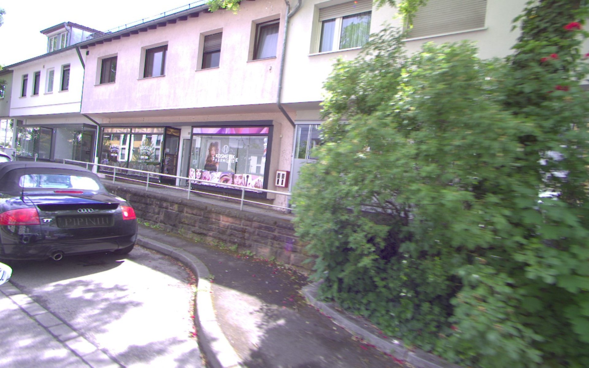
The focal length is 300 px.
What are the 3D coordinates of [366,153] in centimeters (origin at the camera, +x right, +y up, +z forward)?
(50, 27, 213)

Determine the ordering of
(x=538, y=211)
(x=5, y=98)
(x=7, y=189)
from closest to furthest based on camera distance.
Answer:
(x=538, y=211), (x=7, y=189), (x=5, y=98)

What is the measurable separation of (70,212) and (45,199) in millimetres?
322

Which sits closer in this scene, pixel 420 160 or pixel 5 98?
pixel 420 160

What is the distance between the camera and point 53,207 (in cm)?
384

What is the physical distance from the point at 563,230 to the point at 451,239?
2.25 feet

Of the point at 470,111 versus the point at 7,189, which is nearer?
the point at 470,111

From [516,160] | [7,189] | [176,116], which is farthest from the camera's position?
[176,116]

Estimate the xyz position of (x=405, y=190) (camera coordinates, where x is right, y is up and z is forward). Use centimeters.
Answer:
(91, 2, 252)

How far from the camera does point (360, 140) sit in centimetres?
223

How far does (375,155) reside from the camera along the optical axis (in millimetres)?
2260

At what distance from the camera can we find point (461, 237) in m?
1.97

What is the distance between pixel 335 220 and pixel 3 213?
397cm

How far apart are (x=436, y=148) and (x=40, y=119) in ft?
83.5

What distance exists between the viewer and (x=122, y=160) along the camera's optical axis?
14275 mm

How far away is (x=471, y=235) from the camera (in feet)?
6.48

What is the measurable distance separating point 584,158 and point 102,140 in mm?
17293

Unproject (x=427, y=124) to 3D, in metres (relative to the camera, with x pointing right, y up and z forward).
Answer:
(0.98, 0.49, 2.26)

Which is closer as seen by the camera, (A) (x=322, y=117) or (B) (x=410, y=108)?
(B) (x=410, y=108)

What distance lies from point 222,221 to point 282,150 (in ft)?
15.2

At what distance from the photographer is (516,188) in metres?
2.31

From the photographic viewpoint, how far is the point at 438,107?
2.15m

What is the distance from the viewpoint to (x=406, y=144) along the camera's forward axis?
7.78ft
